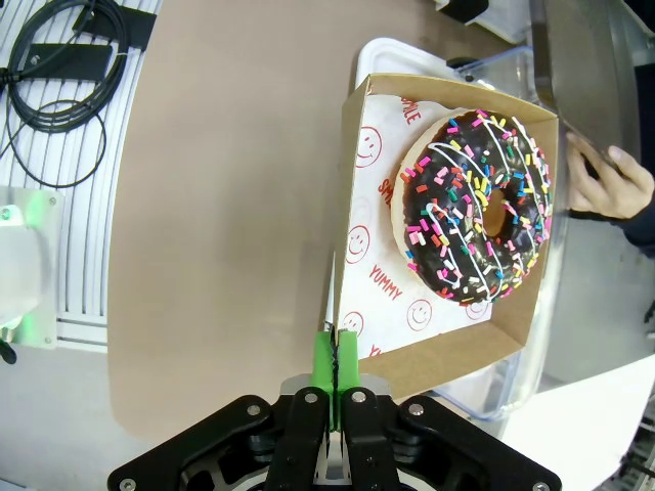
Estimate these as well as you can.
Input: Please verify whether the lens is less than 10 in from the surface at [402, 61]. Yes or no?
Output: No.
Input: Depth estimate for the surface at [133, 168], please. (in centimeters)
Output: Looks like 36 cm.
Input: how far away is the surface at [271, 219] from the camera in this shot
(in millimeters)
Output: I'd say 421 mm.
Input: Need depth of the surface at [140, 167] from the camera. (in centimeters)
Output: Close to 36 cm.
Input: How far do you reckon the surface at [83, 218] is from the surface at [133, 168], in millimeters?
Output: I'd say 187 mm.
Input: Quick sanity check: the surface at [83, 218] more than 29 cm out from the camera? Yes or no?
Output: Yes.
